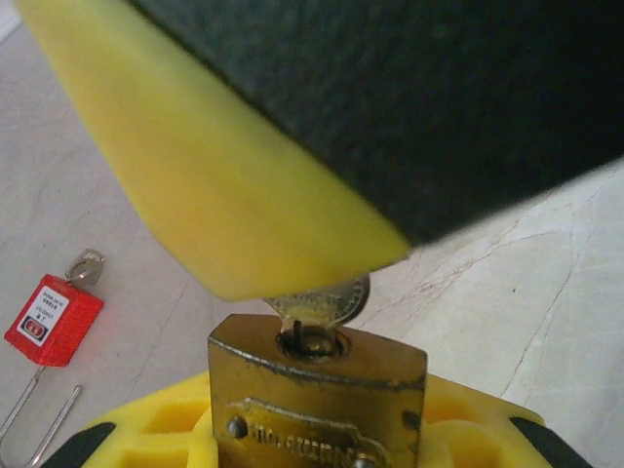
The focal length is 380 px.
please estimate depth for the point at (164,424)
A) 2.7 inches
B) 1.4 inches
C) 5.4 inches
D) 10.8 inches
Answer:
A
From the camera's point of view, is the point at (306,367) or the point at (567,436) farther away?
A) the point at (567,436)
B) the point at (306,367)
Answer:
A
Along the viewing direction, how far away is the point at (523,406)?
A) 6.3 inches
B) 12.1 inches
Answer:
A
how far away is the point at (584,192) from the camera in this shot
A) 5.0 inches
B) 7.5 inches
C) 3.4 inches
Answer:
B
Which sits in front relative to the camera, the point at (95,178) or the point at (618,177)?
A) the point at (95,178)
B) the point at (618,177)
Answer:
B
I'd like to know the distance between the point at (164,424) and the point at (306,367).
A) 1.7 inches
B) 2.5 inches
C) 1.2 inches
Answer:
C
